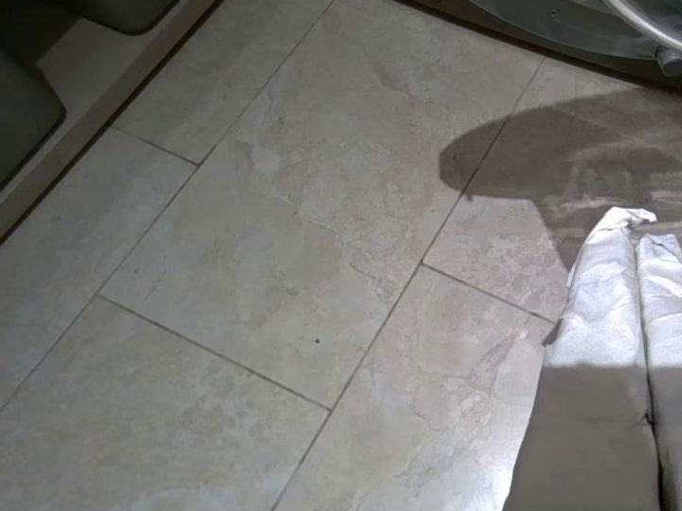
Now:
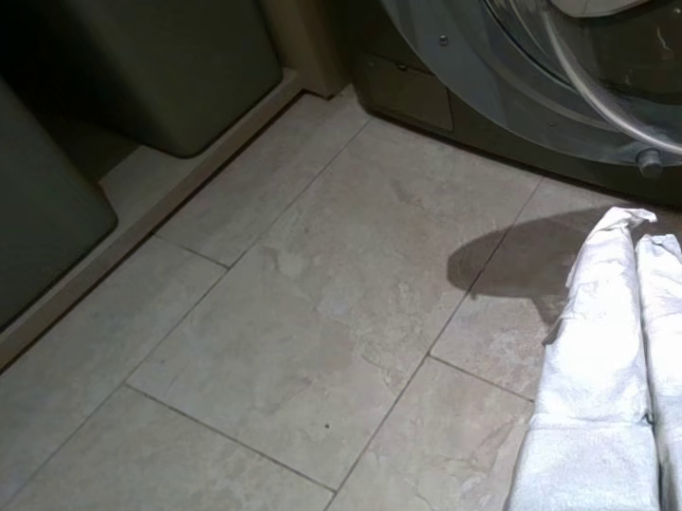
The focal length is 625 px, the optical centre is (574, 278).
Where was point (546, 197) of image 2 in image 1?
[549, 81]
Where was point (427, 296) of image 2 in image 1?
[418, 197]
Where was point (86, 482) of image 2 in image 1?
[72, 398]
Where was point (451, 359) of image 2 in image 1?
[447, 268]
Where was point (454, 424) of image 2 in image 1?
[452, 338]
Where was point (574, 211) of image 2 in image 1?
[580, 98]
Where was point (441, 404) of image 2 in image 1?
[437, 317]
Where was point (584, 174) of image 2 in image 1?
[592, 57]
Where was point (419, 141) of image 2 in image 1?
[402, 13]
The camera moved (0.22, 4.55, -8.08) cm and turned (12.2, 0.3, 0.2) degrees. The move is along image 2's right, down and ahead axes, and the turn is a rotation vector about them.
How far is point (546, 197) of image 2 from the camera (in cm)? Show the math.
In image 1: (549, 81)
Lens distortion: small
Corrected for the turn = (549, 81) rotated by (-12.2, -0.3, -0.2) degrees = (546, 220)
Shift in y = 220 - 197 = 23 px
Pixels from centre = 220 - 278 = -58 px
Depth = (focal length * move down - pixels from centre * move ahead) / shift = (625 * 4.55 - (-58) * (-8.08)) / 23 = (2843.75 - 468.64) / 23 = 2375.11 / 23 = 103.3 cm
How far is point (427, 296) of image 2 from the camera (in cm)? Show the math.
In image 1: (418, 197)
Lens distortion: small
Corrected for the turn = (418, 197) rotated by (-12.2, -0.3, -0.2) degrees = (415, 331)
Shift in y = 331 - 296 = 35 px
Pixels from centre = 331 - 278 = 53 px
Depth = (focal length * move down - pixels from centre * move ahead) / shift = (625 * 4.55 - 53 * (-8.08)) / 35 = (2843.75 - (-428.24)) / 35 = 3271.99 / 35 = 93.5 cm
